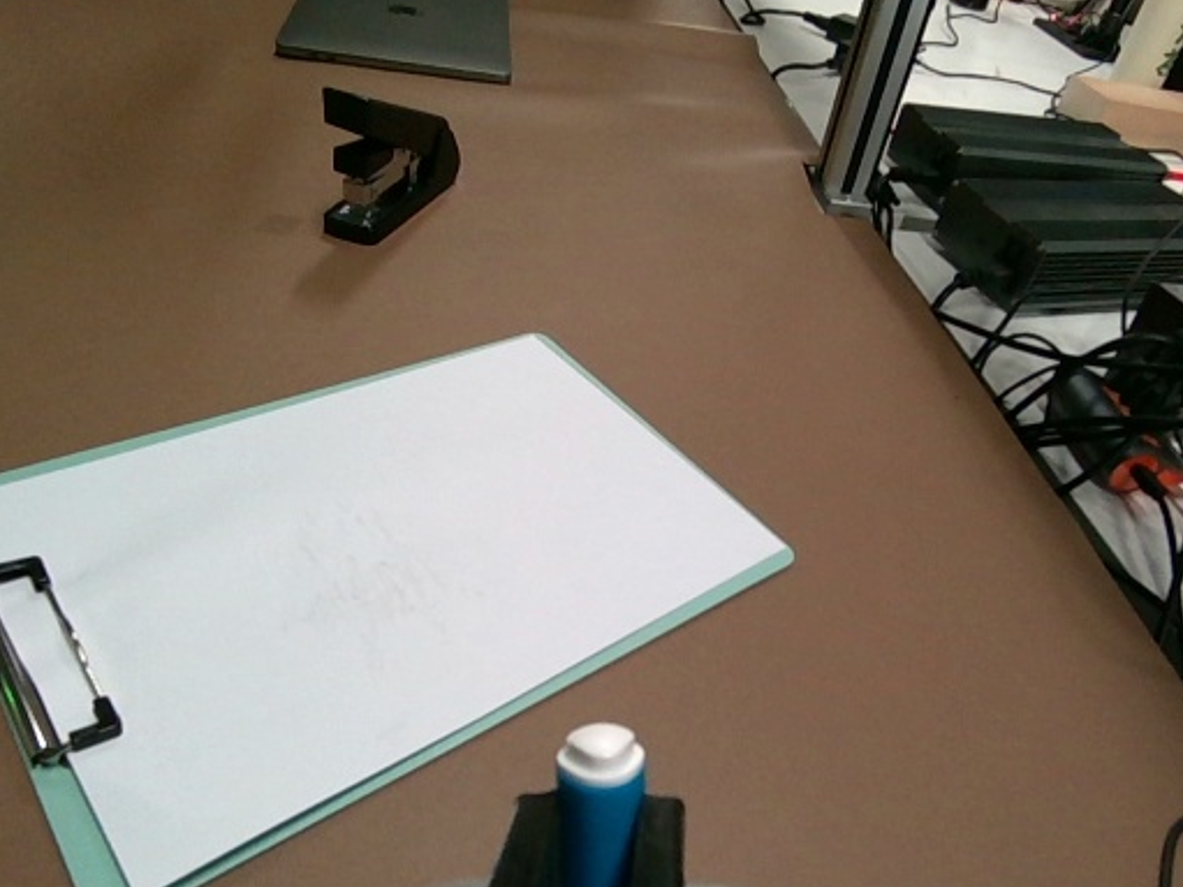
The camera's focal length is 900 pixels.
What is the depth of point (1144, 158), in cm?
87.2
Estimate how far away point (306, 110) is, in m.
0.73
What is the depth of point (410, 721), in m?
0.33
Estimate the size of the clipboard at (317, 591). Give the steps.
Physical size ≈ 30.7 cm
Edges: (10, 717), (673, 447)
Size in pixels = √((673 - 10)² + (717 - 447)²) = 716 px
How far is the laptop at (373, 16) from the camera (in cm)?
87.9
